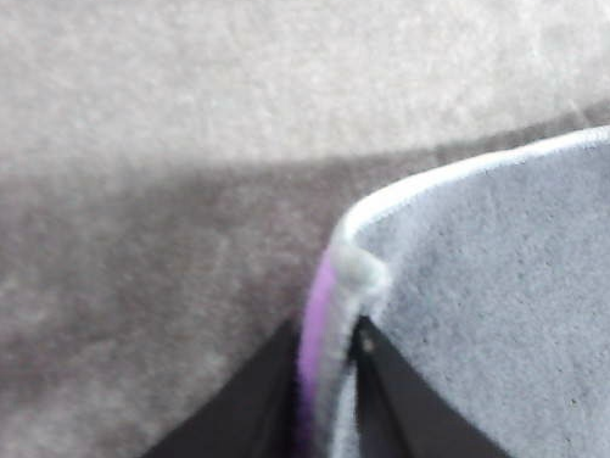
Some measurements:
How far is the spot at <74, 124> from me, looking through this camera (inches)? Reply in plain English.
The distance from the camera to the spot at <74, 124> is 4.5 in.
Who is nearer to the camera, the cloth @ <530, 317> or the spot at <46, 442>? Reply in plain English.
For the cloth @ <530, 317> versus the spot at <46, 442>, closer to the camera is the spot at <46, 442>.
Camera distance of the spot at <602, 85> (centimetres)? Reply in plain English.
The spot at <602, 85> has a depth from the camera of 21.8 cm.
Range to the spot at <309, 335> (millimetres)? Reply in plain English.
Seen from the camera, the spot at <309, 335> lies at a depth of 113 mm.
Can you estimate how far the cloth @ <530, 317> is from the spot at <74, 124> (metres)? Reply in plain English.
A straight line from the spot at <74, 124> to the cloth @ <530, 317> would be 0.143 m long.
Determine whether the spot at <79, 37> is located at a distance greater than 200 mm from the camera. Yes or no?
no
